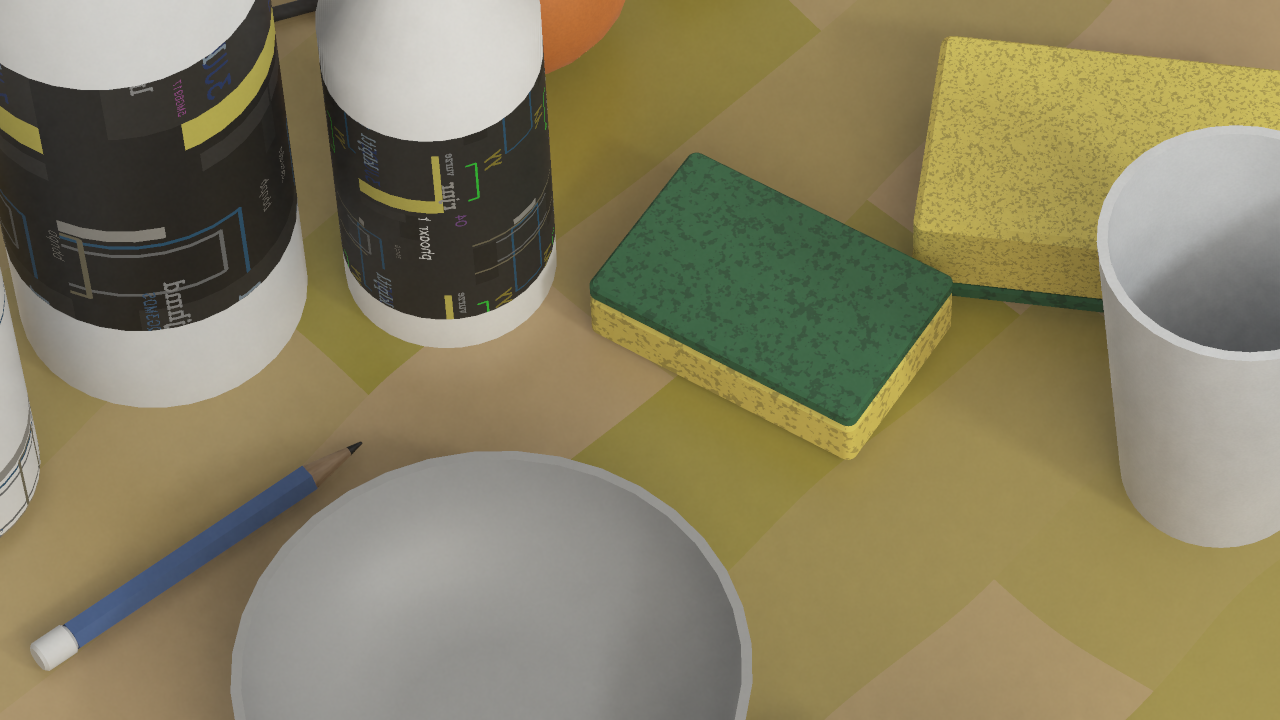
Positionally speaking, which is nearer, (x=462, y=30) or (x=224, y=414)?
(x=462, y=30)

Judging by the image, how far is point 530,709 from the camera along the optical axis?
4.888 ft

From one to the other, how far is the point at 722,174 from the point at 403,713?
200 mm

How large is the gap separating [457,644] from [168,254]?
0.458 feet

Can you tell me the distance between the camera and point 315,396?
1.559 meters

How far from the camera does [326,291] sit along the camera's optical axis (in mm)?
1581

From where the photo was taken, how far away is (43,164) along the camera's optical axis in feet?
4.811

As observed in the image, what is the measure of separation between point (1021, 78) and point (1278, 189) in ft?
0.408

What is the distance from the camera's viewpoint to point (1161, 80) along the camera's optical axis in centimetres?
157.5

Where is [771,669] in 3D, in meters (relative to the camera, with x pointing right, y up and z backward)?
(0.038, -0.089, -1.500)

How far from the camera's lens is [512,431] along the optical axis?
61.01 inches

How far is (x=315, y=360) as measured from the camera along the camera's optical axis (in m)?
1.566

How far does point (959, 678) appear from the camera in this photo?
1.497 meters

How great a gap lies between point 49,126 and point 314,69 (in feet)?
0.633

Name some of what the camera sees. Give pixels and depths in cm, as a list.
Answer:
- pencil (184,560): 151.6 cm

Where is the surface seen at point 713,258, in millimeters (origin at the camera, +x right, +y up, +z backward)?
(22, 30, -1554)
